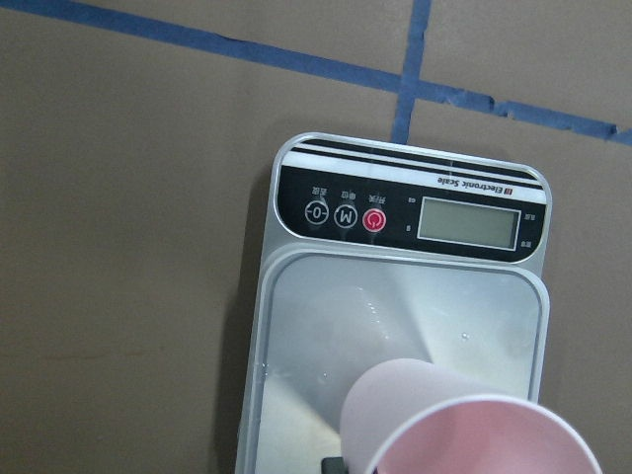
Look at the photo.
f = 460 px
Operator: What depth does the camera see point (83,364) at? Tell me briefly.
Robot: Seen from the camera, point (83,364) lies at a depth of 23.4 centimeters.
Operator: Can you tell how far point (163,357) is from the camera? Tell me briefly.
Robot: Along the camera's viewing axis, point (163,357) is 23.9 centimeters out.
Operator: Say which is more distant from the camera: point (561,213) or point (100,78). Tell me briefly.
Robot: Of the two, point (561,213) and point (100,78), the farther is point (561,213).
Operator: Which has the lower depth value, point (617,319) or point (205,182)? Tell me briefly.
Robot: Between point (617,319) and point (205,182), the one that comes first in depth is point (205,182).
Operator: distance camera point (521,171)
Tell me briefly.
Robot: In this image, the depth of point (521,171) is roughly 23.9 centimeters.
